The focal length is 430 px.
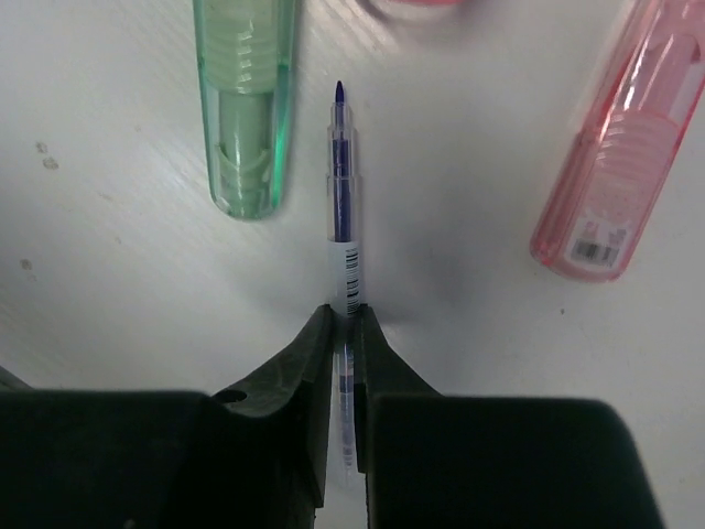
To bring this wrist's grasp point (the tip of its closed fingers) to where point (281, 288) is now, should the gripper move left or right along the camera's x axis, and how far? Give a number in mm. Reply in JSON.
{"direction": "left", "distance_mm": 21}

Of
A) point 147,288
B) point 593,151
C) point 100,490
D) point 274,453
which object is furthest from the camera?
point 147,288

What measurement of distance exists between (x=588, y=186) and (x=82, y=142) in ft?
0.490

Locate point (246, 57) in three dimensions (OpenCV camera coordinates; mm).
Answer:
(-29, -52, 109)

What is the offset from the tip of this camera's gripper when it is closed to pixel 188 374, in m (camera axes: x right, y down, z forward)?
(-0.059, 0.023, 0.012)

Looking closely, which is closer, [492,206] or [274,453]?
[274,453]

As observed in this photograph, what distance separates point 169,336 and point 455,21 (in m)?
0.138

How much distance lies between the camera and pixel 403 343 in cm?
15.3

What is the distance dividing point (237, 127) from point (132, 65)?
38mm

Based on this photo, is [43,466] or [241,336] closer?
[43,466]

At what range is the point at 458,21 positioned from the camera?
0.115 meters

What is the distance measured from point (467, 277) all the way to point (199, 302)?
9.2cm

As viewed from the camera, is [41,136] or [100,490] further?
[41,136]

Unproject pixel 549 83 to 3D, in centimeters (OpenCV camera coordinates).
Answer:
(5.2, -5.0, 12.0)

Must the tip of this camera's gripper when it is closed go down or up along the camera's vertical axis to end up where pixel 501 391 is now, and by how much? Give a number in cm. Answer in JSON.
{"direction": "down", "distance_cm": 2.9}

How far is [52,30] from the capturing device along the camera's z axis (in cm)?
11.9

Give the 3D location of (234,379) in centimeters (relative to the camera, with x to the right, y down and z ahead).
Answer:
(-4.8, 4.4, 16.1)

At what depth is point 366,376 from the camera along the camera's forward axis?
0.087 metres

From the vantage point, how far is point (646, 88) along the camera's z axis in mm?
111

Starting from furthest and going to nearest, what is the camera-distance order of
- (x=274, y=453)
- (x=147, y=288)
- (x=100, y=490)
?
(x=147, y=288), (x=274, y=453), (x=100, y=490)

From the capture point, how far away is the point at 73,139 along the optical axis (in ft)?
0.427

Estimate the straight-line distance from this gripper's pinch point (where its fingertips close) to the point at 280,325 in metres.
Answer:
0.023

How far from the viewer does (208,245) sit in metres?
0.141

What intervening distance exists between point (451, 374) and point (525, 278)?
0.044 metres

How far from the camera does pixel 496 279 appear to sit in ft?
0.467

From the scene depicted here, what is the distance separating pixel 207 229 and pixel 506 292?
100 mm

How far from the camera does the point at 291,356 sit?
9.8 cm
